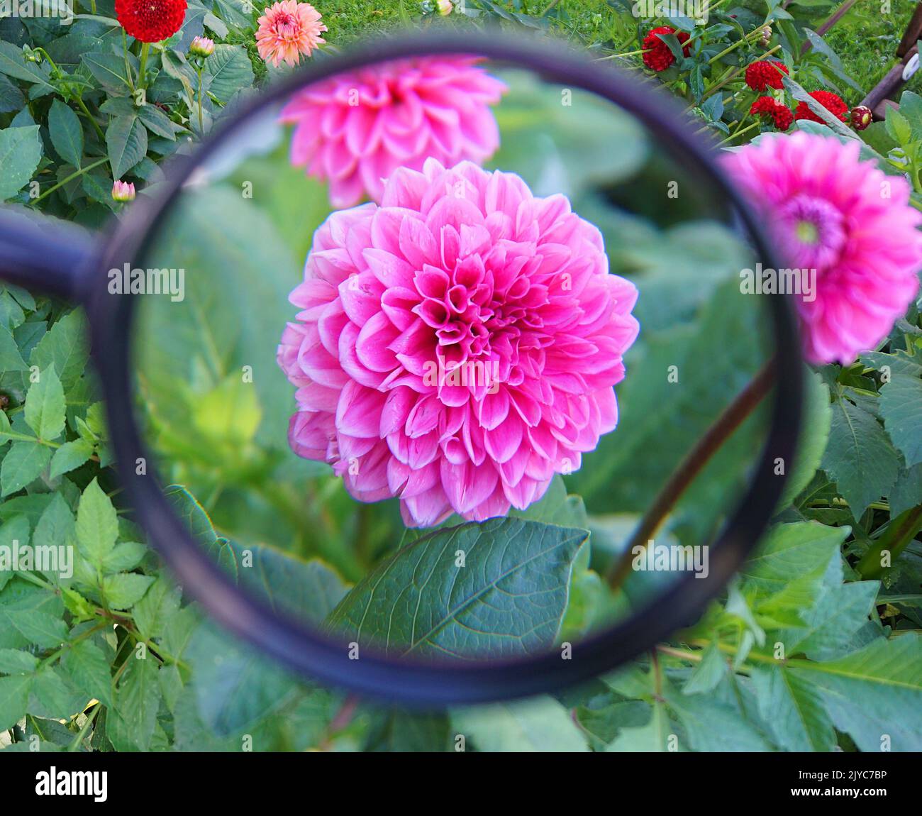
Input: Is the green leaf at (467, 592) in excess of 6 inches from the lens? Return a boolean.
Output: True
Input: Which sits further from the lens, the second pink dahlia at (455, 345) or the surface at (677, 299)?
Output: The surface at (677, 299)
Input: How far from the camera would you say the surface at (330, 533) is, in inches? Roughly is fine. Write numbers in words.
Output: Sixteen inches
